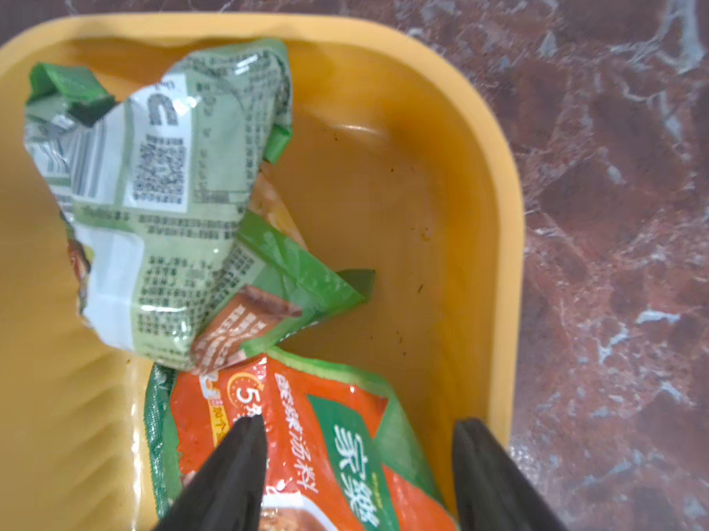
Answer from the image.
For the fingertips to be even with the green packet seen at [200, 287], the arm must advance 1.0 centimeters.
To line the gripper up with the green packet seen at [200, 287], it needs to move 3.6 centimeters left.
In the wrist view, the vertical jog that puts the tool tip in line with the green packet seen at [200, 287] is 3.3 centimeters up.
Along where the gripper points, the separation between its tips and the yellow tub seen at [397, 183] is 8.2 centimeters.
